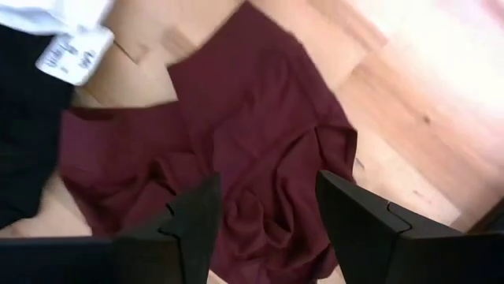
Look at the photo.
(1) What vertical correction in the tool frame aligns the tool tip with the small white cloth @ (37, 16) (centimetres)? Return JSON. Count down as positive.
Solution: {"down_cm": -7.8}
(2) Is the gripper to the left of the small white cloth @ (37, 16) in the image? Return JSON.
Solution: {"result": false}
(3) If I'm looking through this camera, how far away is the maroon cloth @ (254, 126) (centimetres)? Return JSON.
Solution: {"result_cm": 19.1}
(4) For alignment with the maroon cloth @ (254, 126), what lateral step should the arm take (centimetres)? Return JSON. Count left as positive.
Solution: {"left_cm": 0.8}
